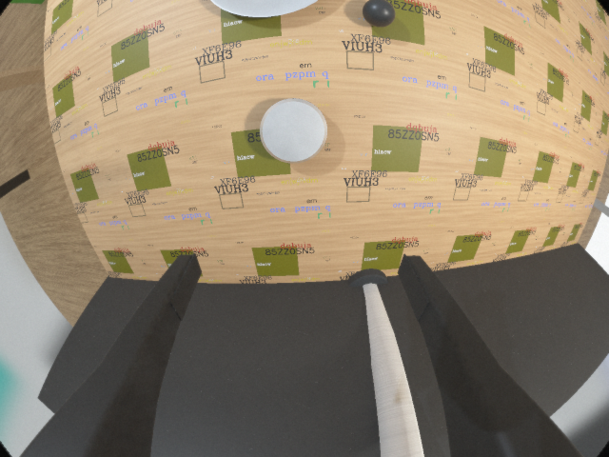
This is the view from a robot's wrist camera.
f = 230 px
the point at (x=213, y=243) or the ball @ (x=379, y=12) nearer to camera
The ball @ (x=379, y=12).

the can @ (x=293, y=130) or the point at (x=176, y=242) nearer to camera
The can @ (x=293, y=130).

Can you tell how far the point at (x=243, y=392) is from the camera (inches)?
10.2 inches.

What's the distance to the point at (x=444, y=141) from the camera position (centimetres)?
29.9 centimetres.

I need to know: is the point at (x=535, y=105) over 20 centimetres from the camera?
Yes.

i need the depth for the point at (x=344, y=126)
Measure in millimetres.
294 millimetres.

